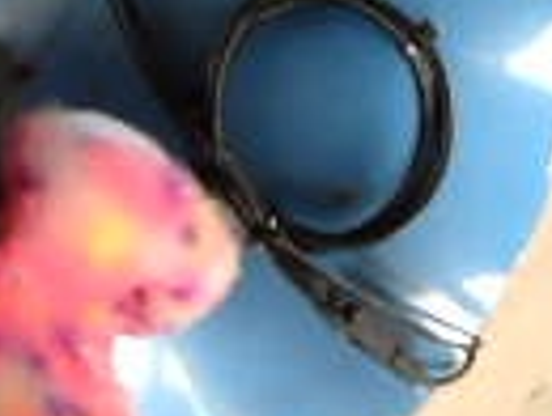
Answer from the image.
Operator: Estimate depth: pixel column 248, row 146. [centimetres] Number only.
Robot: 11.3
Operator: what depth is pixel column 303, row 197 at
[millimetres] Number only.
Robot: 120
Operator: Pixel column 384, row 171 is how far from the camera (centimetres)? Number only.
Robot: 11.8
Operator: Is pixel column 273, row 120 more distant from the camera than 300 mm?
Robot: no
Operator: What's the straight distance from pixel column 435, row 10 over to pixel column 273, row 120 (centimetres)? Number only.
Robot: 7.6
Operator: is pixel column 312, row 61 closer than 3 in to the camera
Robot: no
